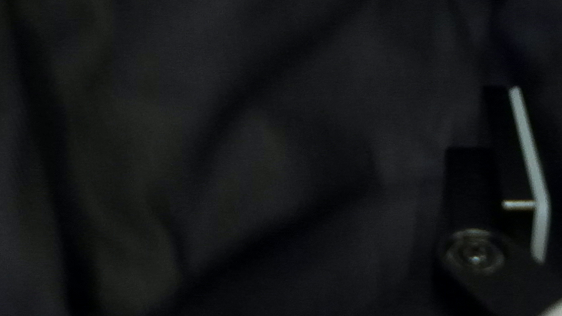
Prompt: Check whether the distance from the camera to point (160, 291) is below 10 in. Yes or no?
Response: yes

Prompt: Depth check: is point (80, 130) in front of point (435, 289) from the camera's point of view? Yes or no?
Response: no

Prompt: How much distance separates the camera from point (376, 259)?
Response: It's about 7.1 in away.

Prompt: Please tell me whether point (514, 82) or point (291, 17) is farther from the camera.
Response: The more distant is point (514, 82).

